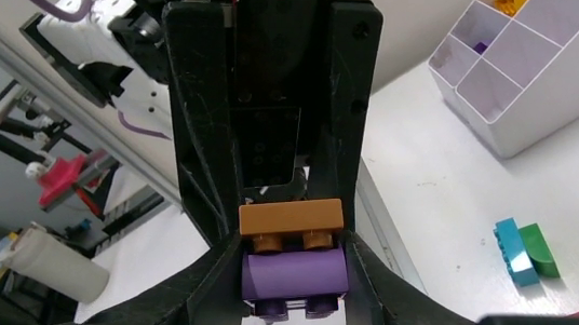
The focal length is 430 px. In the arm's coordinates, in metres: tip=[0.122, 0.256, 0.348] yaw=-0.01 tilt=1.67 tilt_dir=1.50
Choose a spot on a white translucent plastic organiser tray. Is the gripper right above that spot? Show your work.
White translucent plastic organiser tray: pixel (536, 80)
Spot straight below the gripper: below the image
Offset right in the image ≈ 0.154 m
Offset up in the image ≈ 0.318 m
Image right, in the arm's axes = (cos(yaw), sin(yaw)) = (cos(-0.01), sin(-0.01)) = (1.000, -0.010)
Image up, in the arm's axes = (-sin(yaw), cos(yaw)) = (0.010, 1.000)
Move = offset right × image right + offset up × image up = 0.154 × (1.000, -0.010) + 0.318 × (0.010, 1.000) = (0.157, 0.316) m
Target = tip + move = (0.122, 0.256) + (0.157, 0.316) = (0.279, 0.572) m
Length of the move = √(0.157² + 0.316²) = 0.353 m
Lined up (within 0.02 m)? 0.353 ≥ 0.02, so no
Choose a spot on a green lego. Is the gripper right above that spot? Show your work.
Green lego: pixel (541, 256)
Spot straight below the gripper: below the image
Offset right in the image ≈ 0.085 m
Offset up in the image ≈ 0.155 m
Image right, in the arm's axes = (cos(yaw), sin(yaw)) = (cos(-0.01), sin(-0.01)) = (1.000, -0.010)
Image up, in the arm's axes = (-sin(yaw), cos(yaw)) = (0.010, 1.000)
Move = offset right × image right + offset up × image up = 0.085 × (1.000, -0.010) + 0.155 × (0.010, 1.000) = (0.087, 0.154) m
Target = tip + move = (0.122, 0.256) + (0.087, 0.154) = (0.209, 0.410) m
Length of the move = √(0.087² + 0.154²) = 0.177 m
Lined up (within 0.02 m)? 0.177 ≥ 0.02, so no
